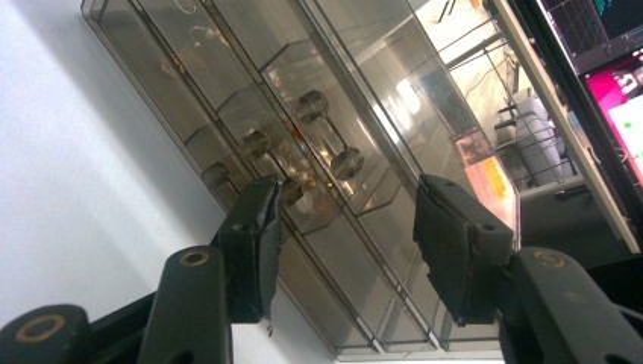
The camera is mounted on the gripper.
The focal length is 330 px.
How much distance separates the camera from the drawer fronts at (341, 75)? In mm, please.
roughly 116 mm
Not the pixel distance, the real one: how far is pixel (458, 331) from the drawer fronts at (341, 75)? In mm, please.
roughly 118 mm
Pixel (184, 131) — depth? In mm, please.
roughly 167 mm
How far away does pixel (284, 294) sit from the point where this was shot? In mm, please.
roughly 188 mm
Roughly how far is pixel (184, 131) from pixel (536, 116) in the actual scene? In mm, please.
roughly 3319 mm
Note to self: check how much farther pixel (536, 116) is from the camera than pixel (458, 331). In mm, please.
roughly 2677 mm
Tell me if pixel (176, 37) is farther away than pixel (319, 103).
yes
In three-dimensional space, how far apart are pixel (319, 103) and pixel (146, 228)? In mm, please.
roughly 99 mm
